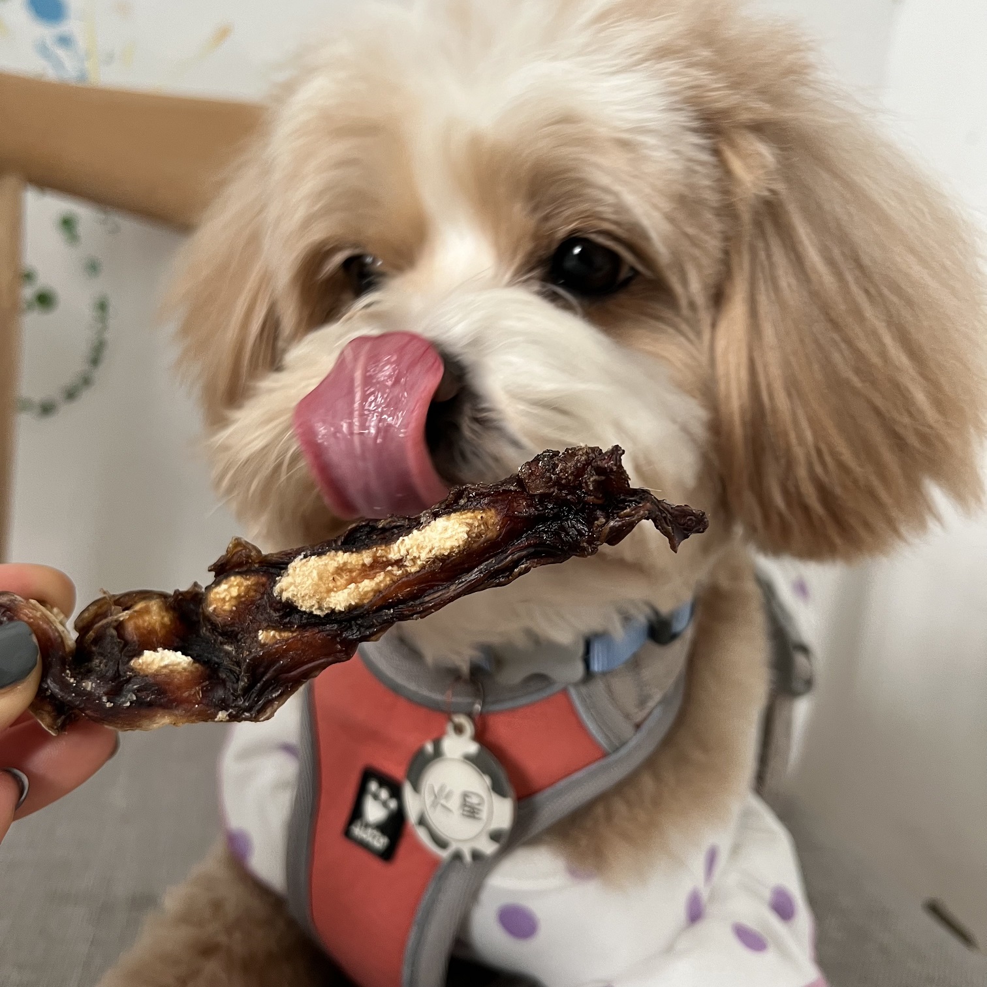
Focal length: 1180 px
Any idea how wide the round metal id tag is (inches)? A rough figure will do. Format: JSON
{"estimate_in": 1}
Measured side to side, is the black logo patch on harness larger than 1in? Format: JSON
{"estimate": false}
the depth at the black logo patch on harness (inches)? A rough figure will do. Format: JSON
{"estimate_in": 12}
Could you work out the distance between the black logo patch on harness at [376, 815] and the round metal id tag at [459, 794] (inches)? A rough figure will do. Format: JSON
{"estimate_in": 1}
